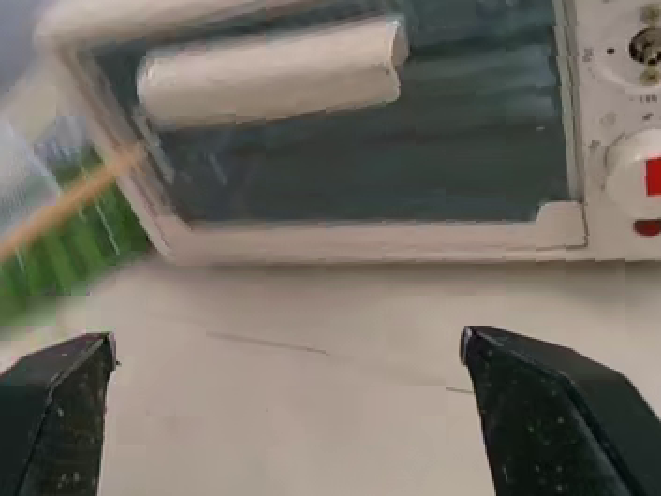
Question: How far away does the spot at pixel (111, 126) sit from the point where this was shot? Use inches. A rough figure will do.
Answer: Roughly 16 inches.

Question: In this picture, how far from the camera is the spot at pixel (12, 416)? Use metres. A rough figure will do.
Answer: It's 0.07 metres away.

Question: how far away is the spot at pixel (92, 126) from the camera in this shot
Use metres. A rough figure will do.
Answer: Approximately 0.42 metres.

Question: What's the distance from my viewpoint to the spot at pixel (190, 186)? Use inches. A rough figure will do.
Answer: 17 inches, roughly.

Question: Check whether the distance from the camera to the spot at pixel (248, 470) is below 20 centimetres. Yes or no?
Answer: no

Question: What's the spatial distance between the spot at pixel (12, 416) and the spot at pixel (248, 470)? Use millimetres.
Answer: ~309 millimetres

